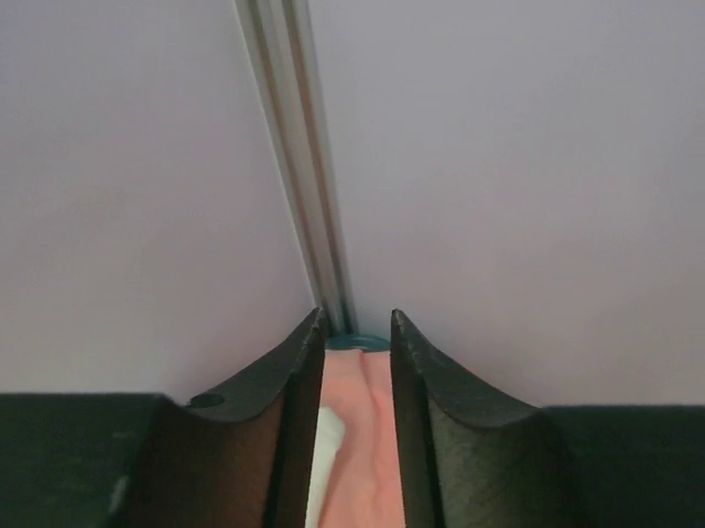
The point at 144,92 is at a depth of 23 cm.
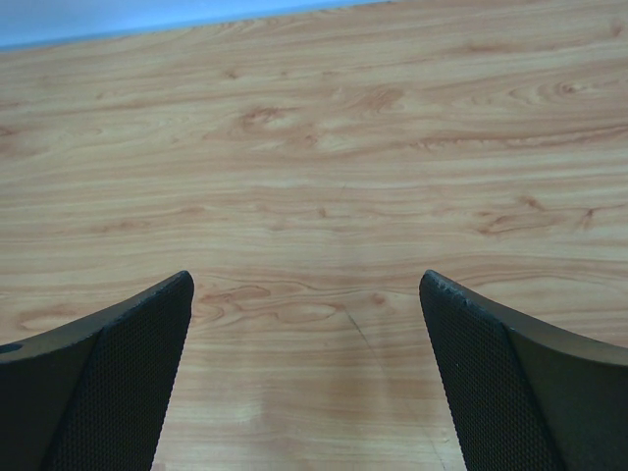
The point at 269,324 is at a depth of 28 cm.
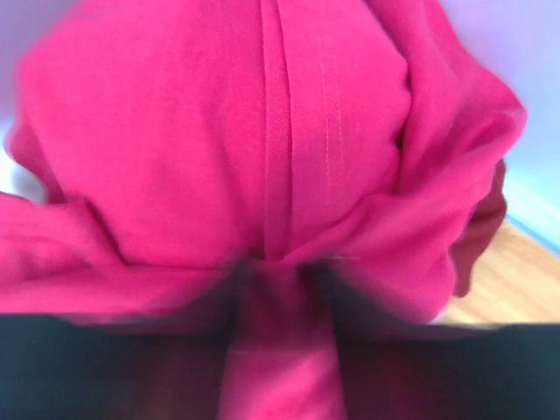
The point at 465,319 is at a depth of 33 cm.
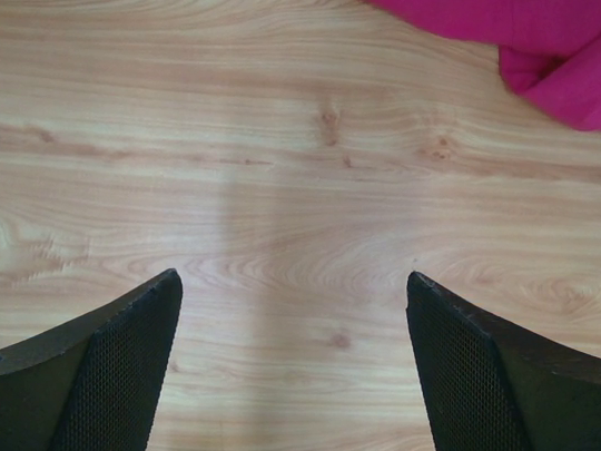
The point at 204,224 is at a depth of 33 cm.
